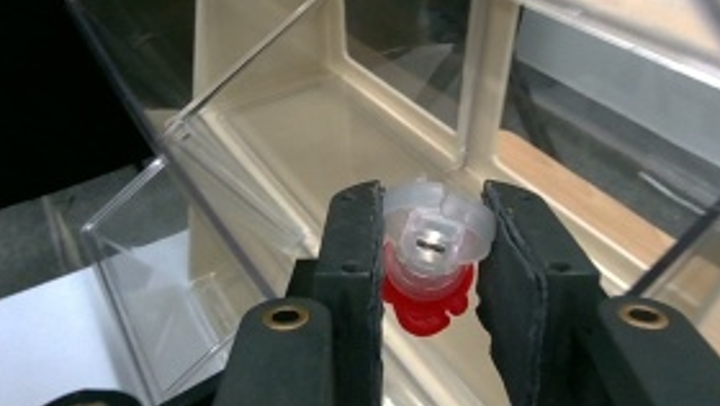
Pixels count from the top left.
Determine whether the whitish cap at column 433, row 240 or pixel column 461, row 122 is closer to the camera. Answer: whitish cap at column 433, row 240
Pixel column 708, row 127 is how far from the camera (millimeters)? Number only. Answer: 1233
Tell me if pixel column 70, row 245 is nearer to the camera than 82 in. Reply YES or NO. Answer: YES
